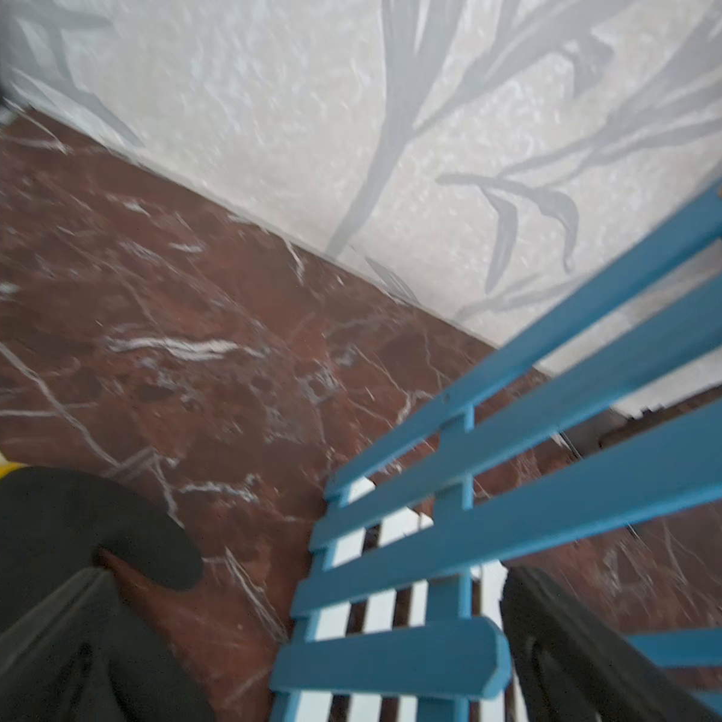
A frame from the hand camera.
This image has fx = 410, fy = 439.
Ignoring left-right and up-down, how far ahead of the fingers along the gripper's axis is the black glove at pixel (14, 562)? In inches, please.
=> 2.8 in
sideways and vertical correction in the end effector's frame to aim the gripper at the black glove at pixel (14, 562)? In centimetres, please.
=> left: 14.2 cm, then down: 8.3 cm
